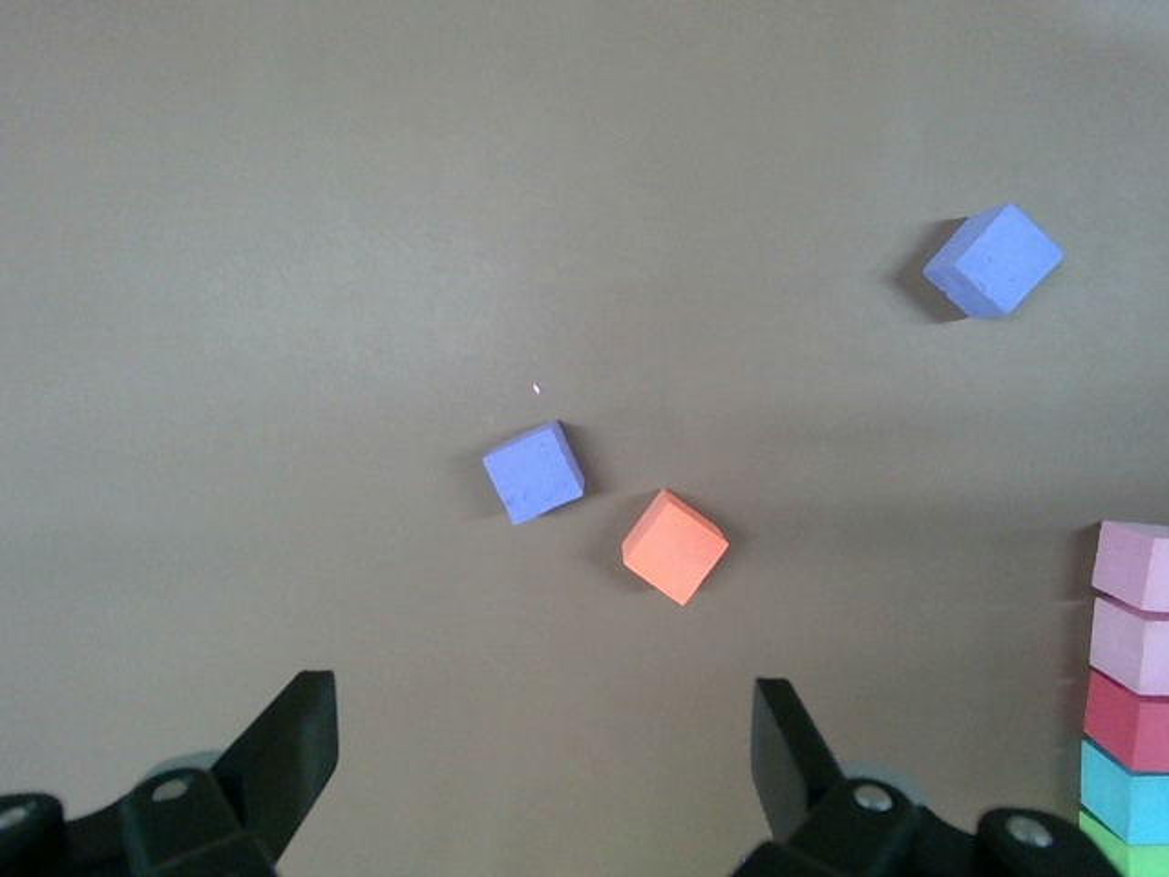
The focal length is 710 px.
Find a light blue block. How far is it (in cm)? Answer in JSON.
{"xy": [1000, 254], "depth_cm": 52.8}
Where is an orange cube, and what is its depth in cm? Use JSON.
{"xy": [676, 547], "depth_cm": 56.6}
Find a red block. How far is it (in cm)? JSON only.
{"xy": [1126, 722], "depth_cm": 58.7}
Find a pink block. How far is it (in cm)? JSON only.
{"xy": [1129, 570], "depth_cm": 57.8}
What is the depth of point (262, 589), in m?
0.640
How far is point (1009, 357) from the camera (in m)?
0.597
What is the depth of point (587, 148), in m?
0.585
